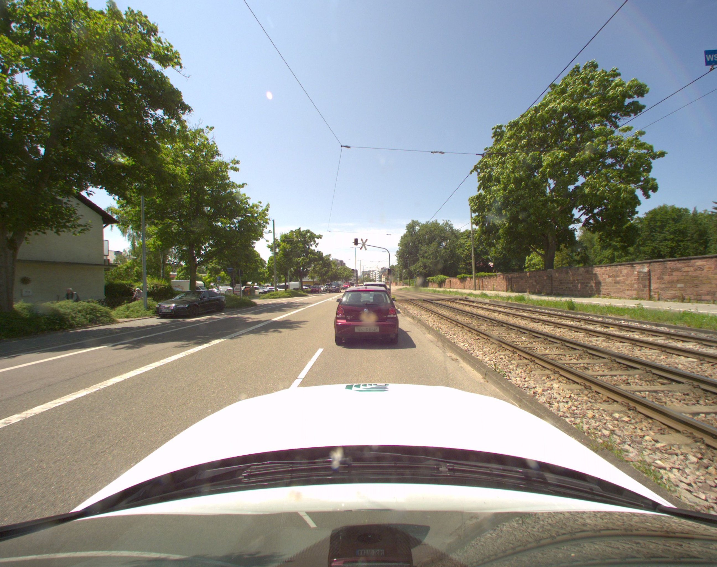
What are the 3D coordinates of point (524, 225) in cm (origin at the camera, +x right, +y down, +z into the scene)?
(1151, -396, 1912)

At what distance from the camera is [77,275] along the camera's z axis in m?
17.9

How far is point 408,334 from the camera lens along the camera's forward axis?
805cm

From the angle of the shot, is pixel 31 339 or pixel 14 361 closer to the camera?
pixel 14 361

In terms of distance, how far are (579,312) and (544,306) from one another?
2303 mm

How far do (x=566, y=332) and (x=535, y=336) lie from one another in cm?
117

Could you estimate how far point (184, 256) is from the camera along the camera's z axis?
20.7 metres

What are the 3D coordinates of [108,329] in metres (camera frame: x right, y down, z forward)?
(-10.49, 1.92, 11.03)

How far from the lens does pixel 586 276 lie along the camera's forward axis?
17913mm

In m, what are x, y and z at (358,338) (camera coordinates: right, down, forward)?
(-0.12, 1.32, 6.36)

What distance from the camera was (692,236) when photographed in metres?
51.8

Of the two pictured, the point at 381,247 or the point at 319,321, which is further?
the point at 381,247

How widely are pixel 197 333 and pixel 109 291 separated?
17.2m

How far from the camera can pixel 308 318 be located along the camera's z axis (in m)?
12.2

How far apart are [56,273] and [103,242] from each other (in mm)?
3571

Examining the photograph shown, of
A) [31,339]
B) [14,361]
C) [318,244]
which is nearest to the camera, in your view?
[14,361]

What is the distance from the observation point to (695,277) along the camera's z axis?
469 inches

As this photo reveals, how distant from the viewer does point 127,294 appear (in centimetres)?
2059

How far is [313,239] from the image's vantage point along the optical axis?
52586 mm

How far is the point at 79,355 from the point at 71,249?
56.0ft

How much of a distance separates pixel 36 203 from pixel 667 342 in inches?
755

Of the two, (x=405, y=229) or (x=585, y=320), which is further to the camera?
(x=405, y=229)

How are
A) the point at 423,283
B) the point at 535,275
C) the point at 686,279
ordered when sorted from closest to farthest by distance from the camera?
the point at 686,279 → the point at 535,275 → the point at 423,283
